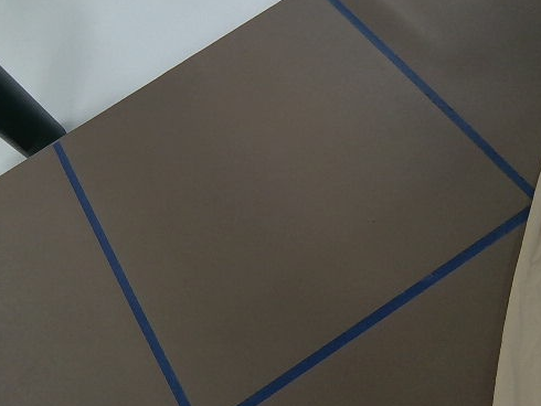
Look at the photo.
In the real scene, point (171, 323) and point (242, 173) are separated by 0.182 m, point to point.
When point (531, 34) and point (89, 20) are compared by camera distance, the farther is point (89, 20).
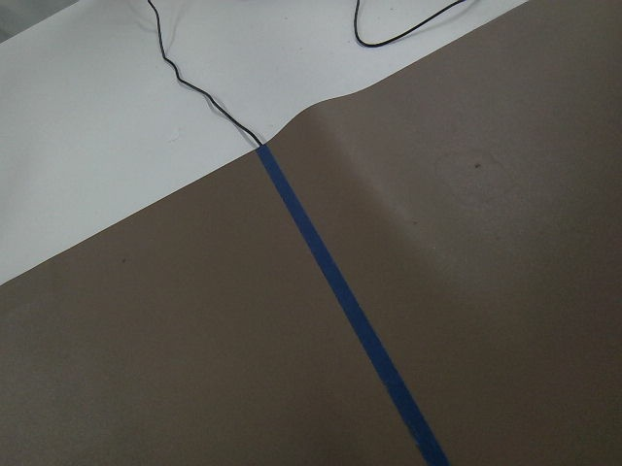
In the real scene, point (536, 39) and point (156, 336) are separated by 0.355 m, point to point.
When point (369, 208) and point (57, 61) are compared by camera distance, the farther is point (57, 61).
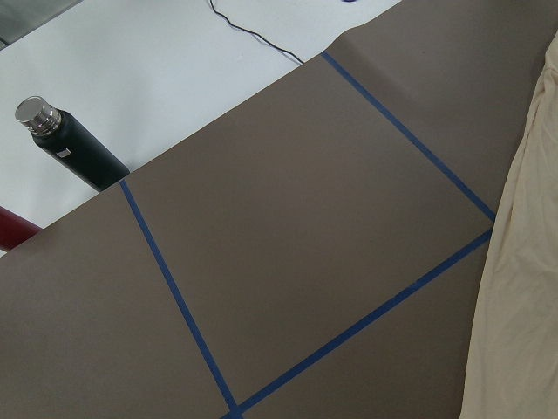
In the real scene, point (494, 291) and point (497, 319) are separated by 0.032 m, point to point.
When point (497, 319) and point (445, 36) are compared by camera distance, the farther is point (445, 36).
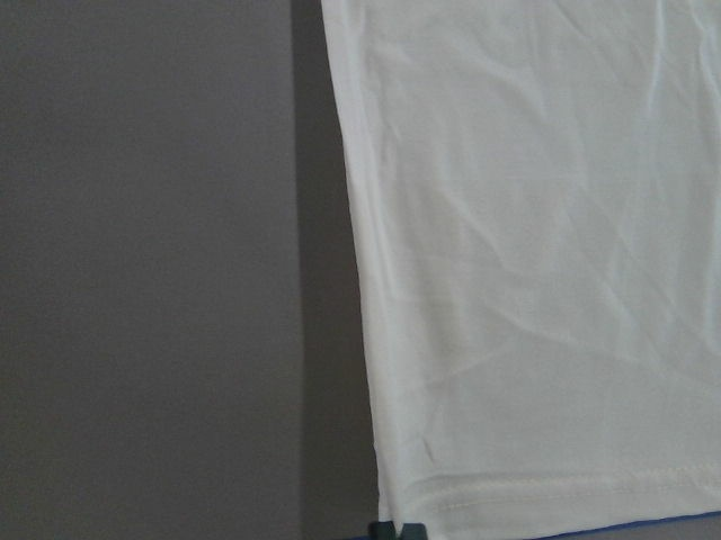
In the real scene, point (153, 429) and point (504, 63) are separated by 0.194 m, point to point.
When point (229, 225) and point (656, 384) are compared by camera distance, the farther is point (656, 384).
